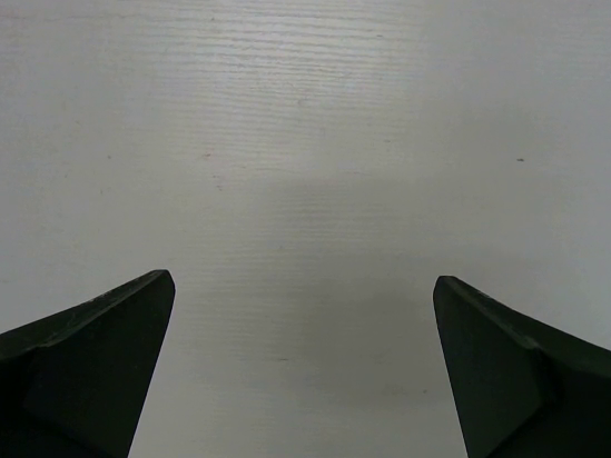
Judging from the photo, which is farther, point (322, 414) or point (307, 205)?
point (322, 414)

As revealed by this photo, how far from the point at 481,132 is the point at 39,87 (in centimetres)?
29.1

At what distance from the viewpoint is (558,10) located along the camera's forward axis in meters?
0.261

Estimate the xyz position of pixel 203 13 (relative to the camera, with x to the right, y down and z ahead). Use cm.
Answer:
(-6.4, -13.6, 27.8)

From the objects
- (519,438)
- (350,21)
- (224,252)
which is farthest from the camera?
(224,252)

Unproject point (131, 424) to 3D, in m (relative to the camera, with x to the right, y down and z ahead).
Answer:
(-0.049, 0.055, 0.122)

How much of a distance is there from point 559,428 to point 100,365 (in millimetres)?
98

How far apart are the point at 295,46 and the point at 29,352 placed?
0.244 m

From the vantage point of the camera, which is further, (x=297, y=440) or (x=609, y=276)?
(x=297, y=440)

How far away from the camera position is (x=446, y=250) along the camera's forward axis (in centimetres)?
28.9

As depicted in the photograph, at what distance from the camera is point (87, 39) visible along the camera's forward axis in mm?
286

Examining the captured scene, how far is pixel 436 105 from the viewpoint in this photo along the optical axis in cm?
27.5

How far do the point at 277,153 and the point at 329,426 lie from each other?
0.654 feet

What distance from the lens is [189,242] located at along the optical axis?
0.302 m

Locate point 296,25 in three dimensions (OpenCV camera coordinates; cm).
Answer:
(-0.5, -12.8, 27.5)

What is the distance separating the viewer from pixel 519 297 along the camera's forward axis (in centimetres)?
29.0

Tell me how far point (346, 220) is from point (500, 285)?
4.47 inches

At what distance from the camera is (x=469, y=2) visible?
0.869ft

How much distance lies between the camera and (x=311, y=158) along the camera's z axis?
28.7 centimetres

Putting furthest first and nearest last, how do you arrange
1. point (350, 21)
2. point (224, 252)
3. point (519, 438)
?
point (224, 252), point (350, 21), point (519, 438)

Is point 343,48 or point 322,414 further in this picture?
point 322,414

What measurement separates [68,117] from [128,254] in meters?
0.099

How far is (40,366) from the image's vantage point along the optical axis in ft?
0.271
